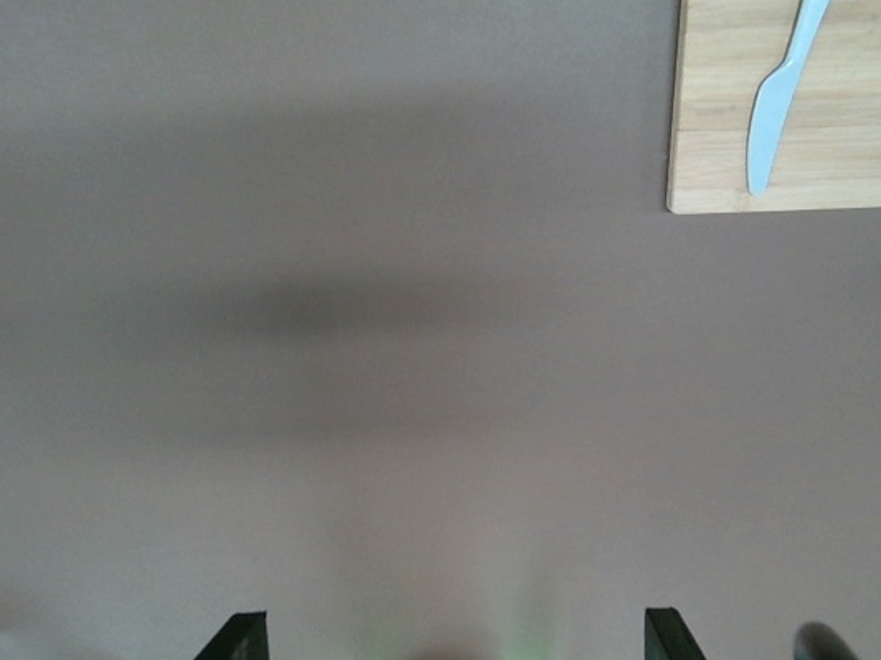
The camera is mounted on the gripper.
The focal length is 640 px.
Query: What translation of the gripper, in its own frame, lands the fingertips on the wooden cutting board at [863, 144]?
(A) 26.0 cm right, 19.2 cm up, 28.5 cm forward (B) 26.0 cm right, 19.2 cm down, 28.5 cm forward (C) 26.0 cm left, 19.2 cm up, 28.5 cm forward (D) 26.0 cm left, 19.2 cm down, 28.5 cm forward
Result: (A) 26.0 cm right, 19.2 cm up, 28.5 cm forward
